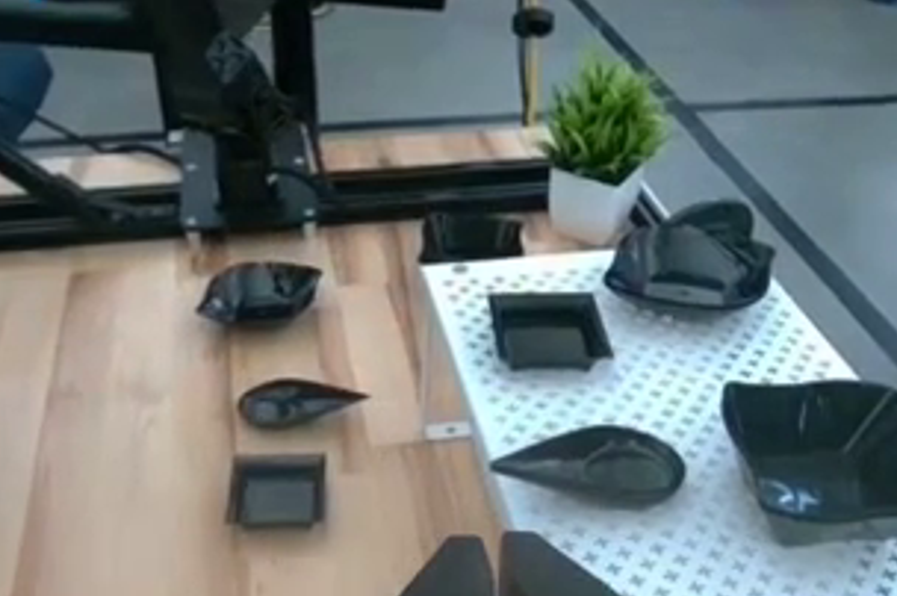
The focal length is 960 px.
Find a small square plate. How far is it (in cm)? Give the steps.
Pixel: (278, 482)
Edge pixels: (231, 491), (323, 491)
Apparent size = 323 − 231 = 92 px
Physical size ≈ 6.0 cm
Distance from the camera = focal length × physical size ÷ apparent size = 960 × 6.0 ÷ 92 = 62.6 cm
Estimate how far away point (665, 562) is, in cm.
42.5
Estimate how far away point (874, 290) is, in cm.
243.5
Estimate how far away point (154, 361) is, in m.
0.75
